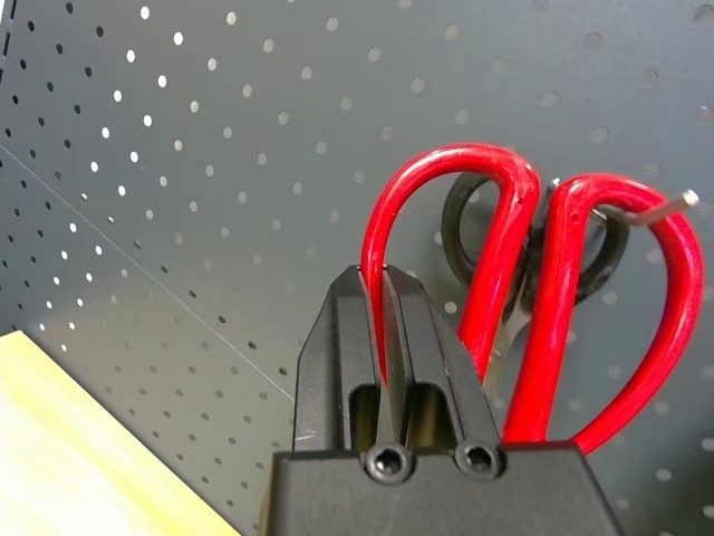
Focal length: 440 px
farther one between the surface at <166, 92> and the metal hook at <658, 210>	the surface at <166, 92>
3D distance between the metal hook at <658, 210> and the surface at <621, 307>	0.063 m
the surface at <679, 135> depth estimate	0.147 m
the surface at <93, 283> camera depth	0.281 m
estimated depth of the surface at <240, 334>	0.246 m
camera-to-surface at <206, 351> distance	0.259 m
